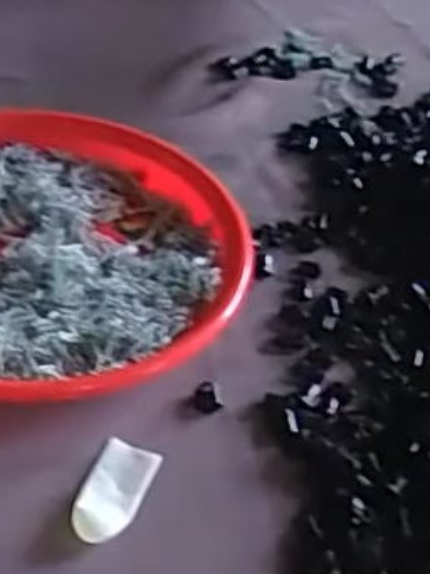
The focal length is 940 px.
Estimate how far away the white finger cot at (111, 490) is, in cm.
42.5
